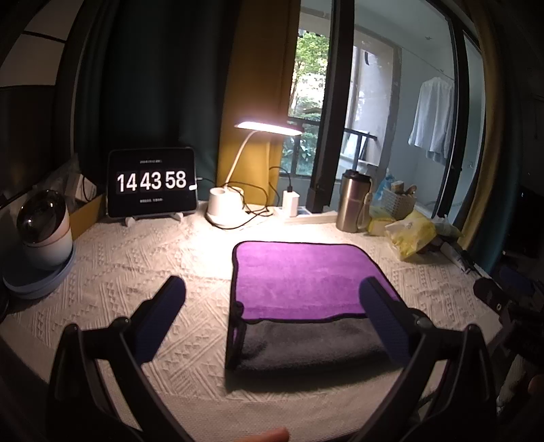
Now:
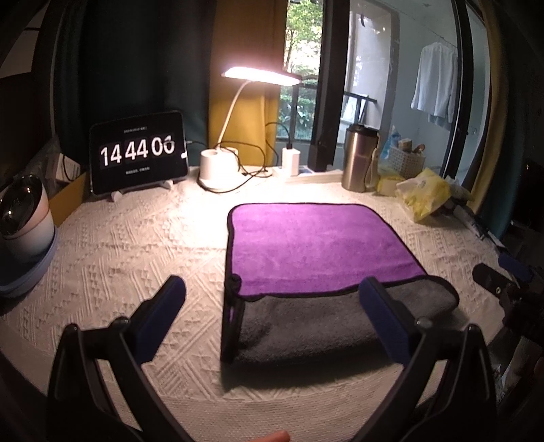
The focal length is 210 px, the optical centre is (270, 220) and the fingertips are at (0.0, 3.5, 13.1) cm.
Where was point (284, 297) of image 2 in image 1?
[279, 322]
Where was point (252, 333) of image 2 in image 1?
[252, 347]
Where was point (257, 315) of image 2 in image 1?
[256, 334]
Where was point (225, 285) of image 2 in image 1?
[230, 310]
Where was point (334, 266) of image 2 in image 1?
[322, 299]
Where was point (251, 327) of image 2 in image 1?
[252, 343]
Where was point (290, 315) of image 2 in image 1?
[283, 336]
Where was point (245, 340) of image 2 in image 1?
[246, 352]
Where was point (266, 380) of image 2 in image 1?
[261, 385]
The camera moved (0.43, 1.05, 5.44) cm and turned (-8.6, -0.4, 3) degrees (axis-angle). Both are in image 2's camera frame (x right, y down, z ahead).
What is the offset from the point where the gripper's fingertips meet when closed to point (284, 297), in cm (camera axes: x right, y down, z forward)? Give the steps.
Match in image 1: (279, 322)
Lens distortion: too large to triangulate
Estimated depth ≈ 21.9 cm
Right of the camera ≈ 1.5 cm
Down from the camera ≈ 8.4 cm
From the fingertips = (right, down, depth) - fingertips = (1.5, 8.4, 21.9) - (0.0, 3.5, 13.1) = (1.5, 4.9, 8.8) cm
Between the fingers? no
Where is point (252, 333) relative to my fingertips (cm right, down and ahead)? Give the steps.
Match in image 1: (252, 347)
Lens distortion: too large to triangulate
Estimated depth ≈ 16.4 cm
Right of the camera ≈ -1.6 cm
Down from the camera ≈ 9.9 cm
From the fingertips = (right, down, depth) - fingertips = (-1.6, 9.9, 16.4) - (0.0, 3.5, 13.1) = (-1.6, 6.4, 3.3) cm
Between the fingers? no
